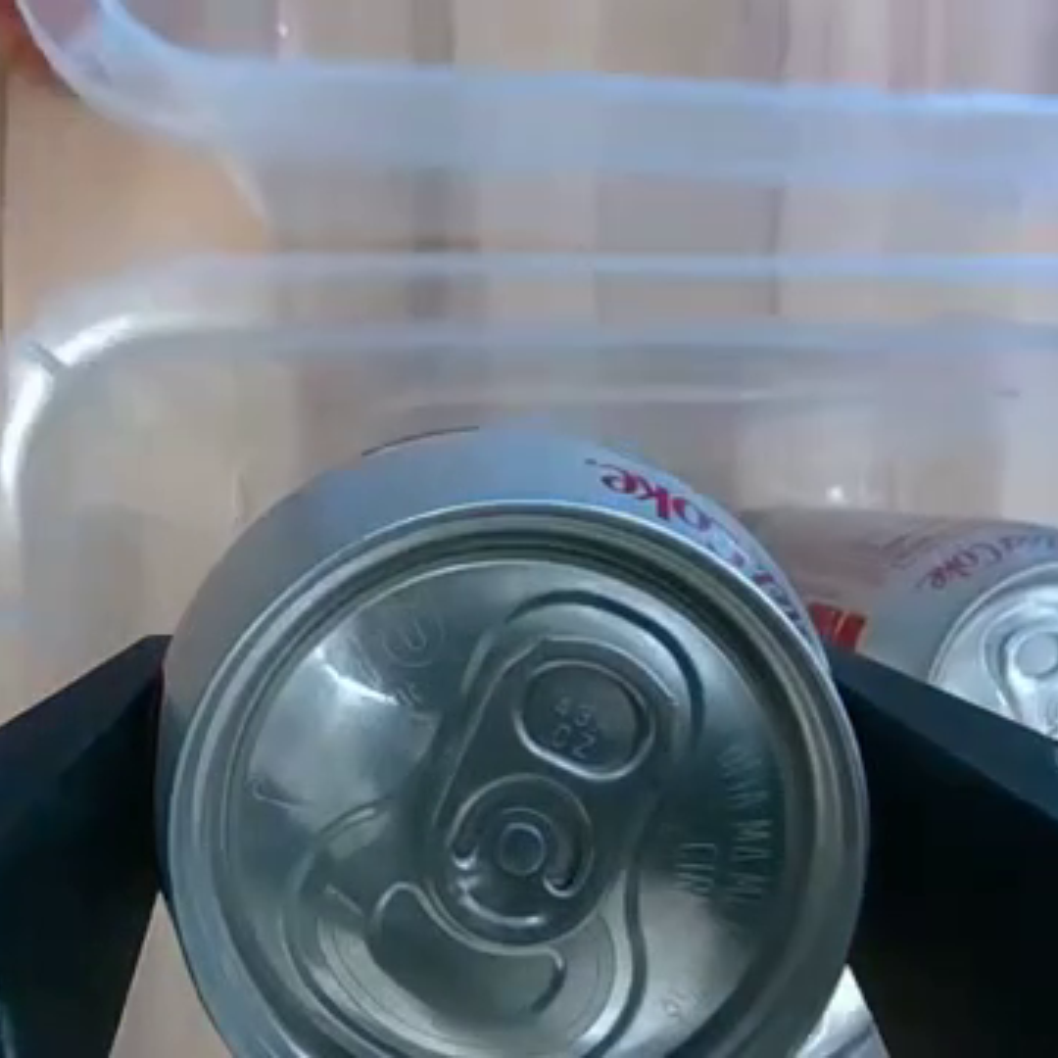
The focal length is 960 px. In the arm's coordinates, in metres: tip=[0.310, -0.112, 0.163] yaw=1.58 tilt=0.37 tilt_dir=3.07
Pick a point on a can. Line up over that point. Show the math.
Can: pixel (509, 797)
Going straight down, the gripper lands at: (491, 688)
Offset right in the picture ~ -0.002 m
Offset up in the picture ~ -0.004 m
Picture right, in the arm's axes = (cos(yaw), sin(yaw)) = (cos(1.58), sin(1.58)) = (-0.009, 1.000)
Picture up, in the arm's axes = (-sin(yaw), cos(yaw)) = (-1.000, -0.009)
Move = offset right * picture right + offset up * picture up = -0.002 * (-0.009, 1.000) + (-0.004) * (-1.000, -0.009) = (0.004, -0.002) m
New position = tip + move = (0.310, -0.112) + (0.004, -0.002) = (0.314, -0.114) m
Distance to move = sqrt(0.004**2 + (-0.002)**2) = 0.004 m
Lined up to begin with (within 0.02 m)? 0.004 < 0.02, so yes
